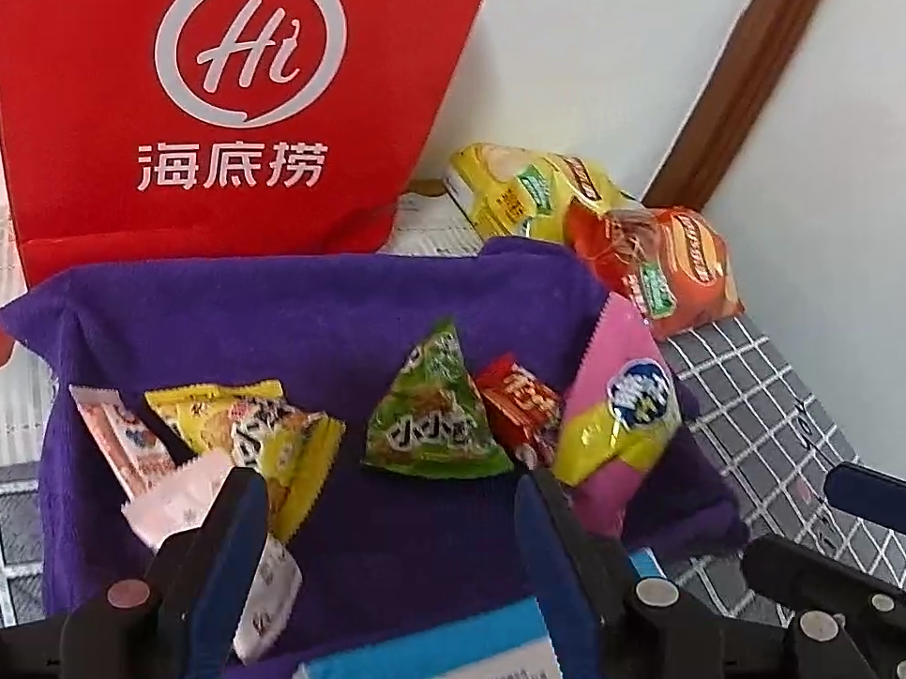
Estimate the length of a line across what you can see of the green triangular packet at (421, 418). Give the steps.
True size ≈ 5.9 cm
Edges: (365, 442), (479, 394)
Apparent size = √((479 − 365)² + (442 − 394)²) = 124 px
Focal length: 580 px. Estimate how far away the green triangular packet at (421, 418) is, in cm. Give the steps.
Depth = focal length × true size ÷ apparent size = 580 × 5.9 ÷ 124 = 27.6 cm
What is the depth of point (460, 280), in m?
0.36
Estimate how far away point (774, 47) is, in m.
0.50
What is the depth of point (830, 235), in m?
0.51
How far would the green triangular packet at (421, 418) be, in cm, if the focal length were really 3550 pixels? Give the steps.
Depth = focal length × true size ÷ apparent size = 3550 × 5.9 ÷ 124 = 168.9 cm
